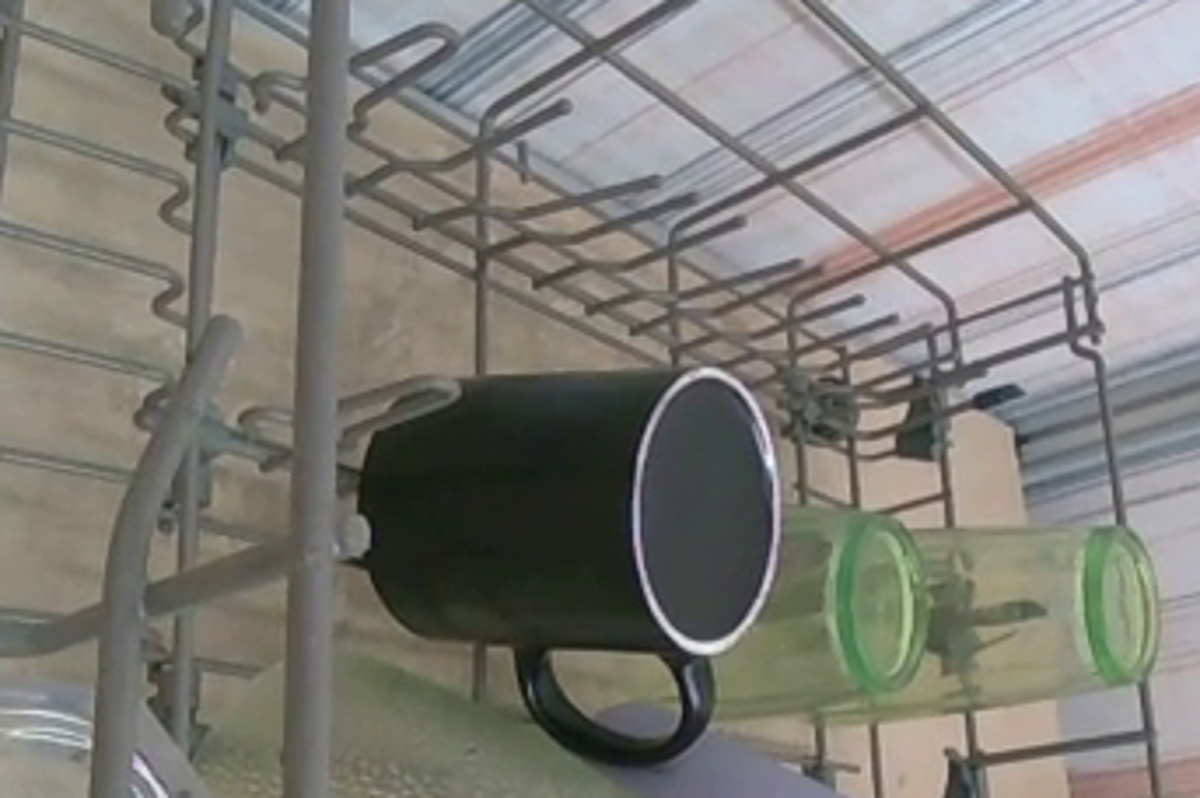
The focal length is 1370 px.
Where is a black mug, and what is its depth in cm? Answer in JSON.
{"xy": [568, 509], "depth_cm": 35.6}
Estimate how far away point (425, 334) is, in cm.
50.8
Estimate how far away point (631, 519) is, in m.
0.346
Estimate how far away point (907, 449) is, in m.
0.656
